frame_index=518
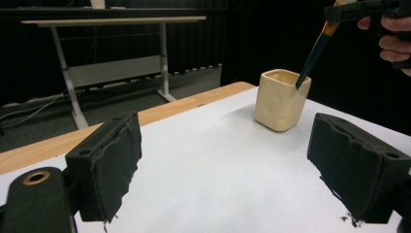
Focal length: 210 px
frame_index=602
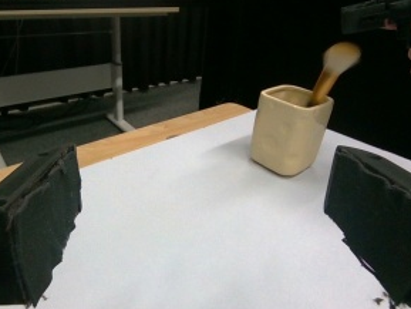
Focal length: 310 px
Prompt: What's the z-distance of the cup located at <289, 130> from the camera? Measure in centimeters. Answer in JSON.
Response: {"estimate_cm": 43.0}

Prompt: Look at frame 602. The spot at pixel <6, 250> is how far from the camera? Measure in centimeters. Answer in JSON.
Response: {"estimate_cm": 6.1}

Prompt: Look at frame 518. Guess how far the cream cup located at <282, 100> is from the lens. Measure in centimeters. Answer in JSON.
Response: {"estimate_cm": 41.2}

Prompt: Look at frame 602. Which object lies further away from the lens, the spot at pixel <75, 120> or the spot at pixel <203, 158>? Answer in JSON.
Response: {"estimate": "spot at pixel <75, 120>"}

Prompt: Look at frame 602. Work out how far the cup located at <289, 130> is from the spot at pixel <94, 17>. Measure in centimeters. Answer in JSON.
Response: {"estimate_cm": 199.0}

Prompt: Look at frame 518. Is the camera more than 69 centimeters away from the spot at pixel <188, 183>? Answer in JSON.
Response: {"estimate": false}

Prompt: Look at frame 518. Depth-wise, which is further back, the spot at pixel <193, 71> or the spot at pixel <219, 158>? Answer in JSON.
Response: {"estimate": "spot at pixel <193, 71>"}

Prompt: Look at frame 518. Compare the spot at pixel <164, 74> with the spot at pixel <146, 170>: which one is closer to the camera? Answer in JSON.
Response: {"estimate": "spot at pixel <146, 170>"}

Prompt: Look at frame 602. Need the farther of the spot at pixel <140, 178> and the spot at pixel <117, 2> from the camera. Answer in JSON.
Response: {"estimate": "spot at pixel <117, 2>"}

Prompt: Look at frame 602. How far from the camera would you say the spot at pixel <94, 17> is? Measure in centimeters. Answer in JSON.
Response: {"estimate_cm": 199.4}

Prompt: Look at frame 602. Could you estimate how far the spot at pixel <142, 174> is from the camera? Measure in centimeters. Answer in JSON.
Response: {"estimate_cm": 43.5}

